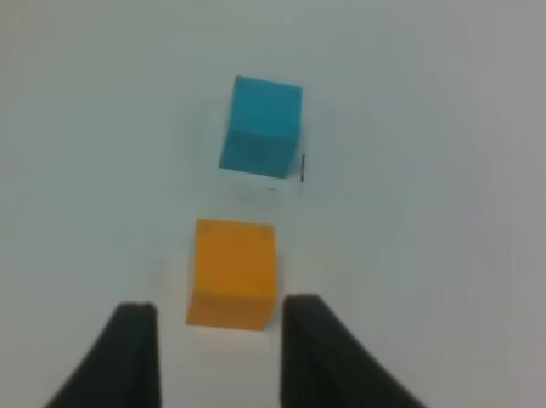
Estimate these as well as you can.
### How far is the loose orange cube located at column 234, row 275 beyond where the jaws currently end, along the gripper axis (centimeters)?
20.0 centimeters

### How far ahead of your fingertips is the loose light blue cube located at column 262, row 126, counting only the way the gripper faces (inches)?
11.2 inches

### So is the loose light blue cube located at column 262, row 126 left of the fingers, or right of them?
Right

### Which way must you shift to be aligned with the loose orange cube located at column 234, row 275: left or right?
Right

